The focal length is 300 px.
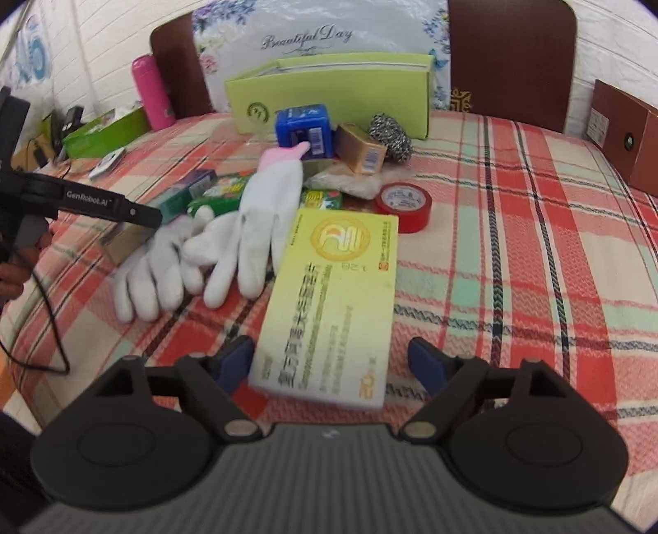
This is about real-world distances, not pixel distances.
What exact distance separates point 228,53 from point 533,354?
66.3 cm

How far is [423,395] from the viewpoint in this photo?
145 millimetres

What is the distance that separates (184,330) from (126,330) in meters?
0.06

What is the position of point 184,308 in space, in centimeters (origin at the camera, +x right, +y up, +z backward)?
(-10.4, -3.1, -20.1)

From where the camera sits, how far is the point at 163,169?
0.40m

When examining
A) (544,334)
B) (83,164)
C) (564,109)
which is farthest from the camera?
(83,164)

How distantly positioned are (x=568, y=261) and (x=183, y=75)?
0.77 metres

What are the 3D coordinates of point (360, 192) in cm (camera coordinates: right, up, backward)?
(2.6, 6.0, -24.7)

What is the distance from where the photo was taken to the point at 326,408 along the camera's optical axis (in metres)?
0.15

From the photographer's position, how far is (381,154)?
0.890ft

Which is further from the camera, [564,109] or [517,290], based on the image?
[564,109]

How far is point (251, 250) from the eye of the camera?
0.670 ft

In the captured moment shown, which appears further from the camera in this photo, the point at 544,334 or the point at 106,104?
the point at 106,104

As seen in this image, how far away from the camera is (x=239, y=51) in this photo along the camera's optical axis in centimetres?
47.1

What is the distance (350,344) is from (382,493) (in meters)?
0.11

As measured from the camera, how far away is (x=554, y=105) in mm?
345

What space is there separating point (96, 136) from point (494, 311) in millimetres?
792

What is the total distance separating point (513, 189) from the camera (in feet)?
0.87

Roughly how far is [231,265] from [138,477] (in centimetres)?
17.7

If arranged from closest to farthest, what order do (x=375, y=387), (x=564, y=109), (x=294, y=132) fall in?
(x=375, y=387) → (x=294, y=132) → (x=564, y=109)

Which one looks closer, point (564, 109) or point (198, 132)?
point (564, 109)

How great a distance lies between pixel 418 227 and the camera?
0.764 feet

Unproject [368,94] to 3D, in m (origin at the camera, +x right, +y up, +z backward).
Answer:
(0.046, 0.204, -0.323)
